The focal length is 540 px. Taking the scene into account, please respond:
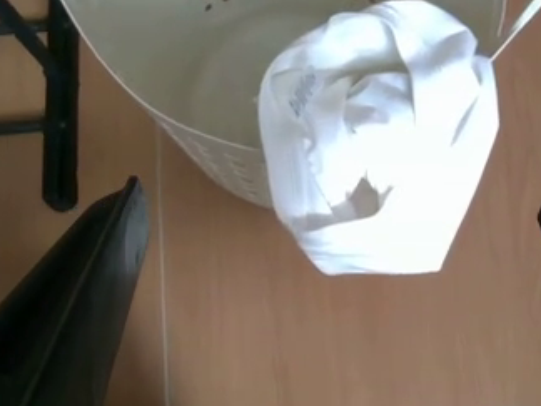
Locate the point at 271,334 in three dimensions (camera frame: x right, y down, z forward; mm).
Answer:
(2, 175, 720)

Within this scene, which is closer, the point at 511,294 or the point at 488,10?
the point at 488,10

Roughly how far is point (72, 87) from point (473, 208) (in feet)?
1.984

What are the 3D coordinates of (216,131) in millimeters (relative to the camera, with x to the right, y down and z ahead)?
(-76, -102, 788)

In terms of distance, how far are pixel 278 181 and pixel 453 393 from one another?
17.31 inches

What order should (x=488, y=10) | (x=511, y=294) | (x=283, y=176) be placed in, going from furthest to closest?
(x=511, y=294) > (x=488, y=10) > (x=283, y=176)

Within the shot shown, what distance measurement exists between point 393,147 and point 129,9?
0.361 metres

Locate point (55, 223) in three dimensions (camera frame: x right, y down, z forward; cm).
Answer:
(-29.8, 2.9, 78.1)

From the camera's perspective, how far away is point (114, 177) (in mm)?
796

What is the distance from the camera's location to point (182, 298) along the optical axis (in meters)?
0.743

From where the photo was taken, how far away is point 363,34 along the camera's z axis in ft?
1.465

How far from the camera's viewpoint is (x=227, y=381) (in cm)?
70.9

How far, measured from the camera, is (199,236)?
0.766 m

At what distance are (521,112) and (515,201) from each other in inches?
5.42

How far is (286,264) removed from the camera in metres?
0.745

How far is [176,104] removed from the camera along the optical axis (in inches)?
29.10

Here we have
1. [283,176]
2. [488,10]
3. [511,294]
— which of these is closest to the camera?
[283,176]

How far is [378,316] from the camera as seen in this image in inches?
28.23

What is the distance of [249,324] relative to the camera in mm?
727

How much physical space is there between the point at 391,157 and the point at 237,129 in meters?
0.421

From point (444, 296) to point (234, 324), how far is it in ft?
0.935

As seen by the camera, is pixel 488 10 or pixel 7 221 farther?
pixel 7 221

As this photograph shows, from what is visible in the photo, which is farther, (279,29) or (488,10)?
(279,29)
